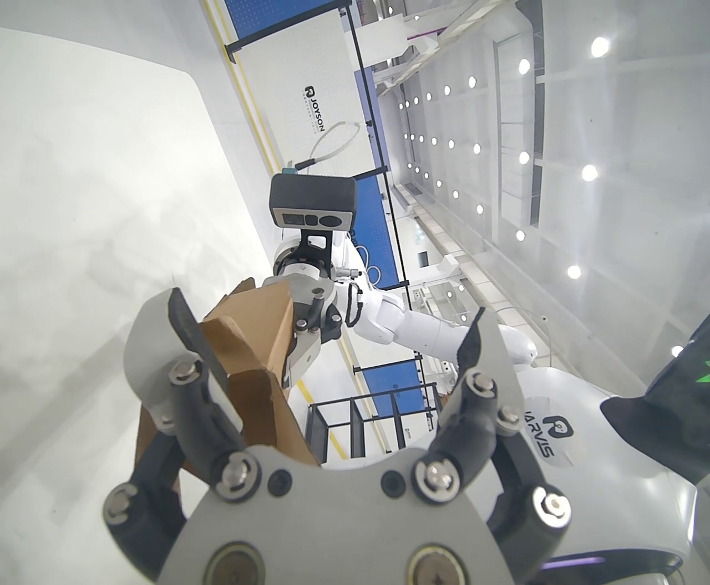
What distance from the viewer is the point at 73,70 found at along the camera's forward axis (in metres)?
0.26

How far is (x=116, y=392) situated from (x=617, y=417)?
609 mm

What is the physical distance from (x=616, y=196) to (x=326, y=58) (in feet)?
11.27

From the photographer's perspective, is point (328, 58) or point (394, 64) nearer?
point (328, 58)

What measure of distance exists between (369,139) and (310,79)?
30.18 inches

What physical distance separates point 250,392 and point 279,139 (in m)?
3.13

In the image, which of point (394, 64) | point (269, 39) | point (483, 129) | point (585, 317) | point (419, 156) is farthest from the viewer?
point (419, 156)

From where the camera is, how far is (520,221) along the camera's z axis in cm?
443.4

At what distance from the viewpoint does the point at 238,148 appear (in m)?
2.14

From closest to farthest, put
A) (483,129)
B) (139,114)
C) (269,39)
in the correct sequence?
(139,114), (269,39), (483,129)

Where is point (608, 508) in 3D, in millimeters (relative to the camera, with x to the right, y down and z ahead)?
(304, 239, 261)

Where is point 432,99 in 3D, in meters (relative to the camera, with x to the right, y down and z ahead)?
(2.044, -4.317, 5.586)

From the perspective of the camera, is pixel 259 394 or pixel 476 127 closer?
pixel 259 394

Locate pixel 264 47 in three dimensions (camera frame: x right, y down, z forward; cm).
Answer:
(-68.7, -229.6, 230.0)

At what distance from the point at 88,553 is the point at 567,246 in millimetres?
5017

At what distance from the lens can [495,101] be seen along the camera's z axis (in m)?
4.09

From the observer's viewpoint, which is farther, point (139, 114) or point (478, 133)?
point (478, 133)

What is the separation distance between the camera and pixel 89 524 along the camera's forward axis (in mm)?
196

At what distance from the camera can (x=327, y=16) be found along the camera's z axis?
2151 mm

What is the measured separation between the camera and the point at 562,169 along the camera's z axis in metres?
3.37

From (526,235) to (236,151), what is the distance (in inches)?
183.59

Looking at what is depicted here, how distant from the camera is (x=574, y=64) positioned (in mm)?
2664

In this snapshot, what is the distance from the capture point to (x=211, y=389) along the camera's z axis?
72 millimetres
